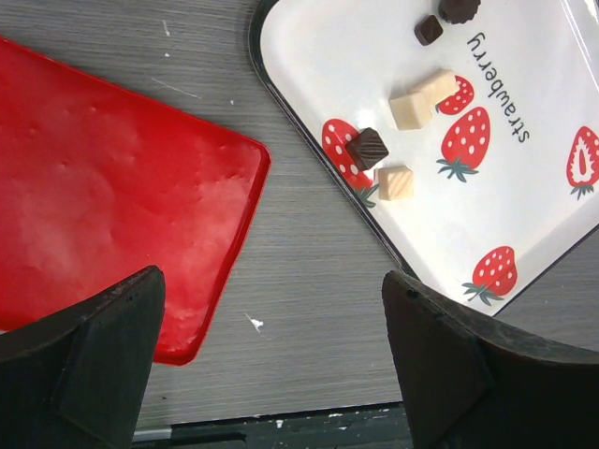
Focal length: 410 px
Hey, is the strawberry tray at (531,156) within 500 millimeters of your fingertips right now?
yes
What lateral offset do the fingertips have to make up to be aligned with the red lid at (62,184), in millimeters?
It's 156 millimeters to the left.
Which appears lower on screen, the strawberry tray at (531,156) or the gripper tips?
In the image, the gripper tips appear lower than the strawberry tray at (531,156).
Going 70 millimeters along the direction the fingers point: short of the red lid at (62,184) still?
yes
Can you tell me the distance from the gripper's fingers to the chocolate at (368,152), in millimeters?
Something like 205 millimeters.
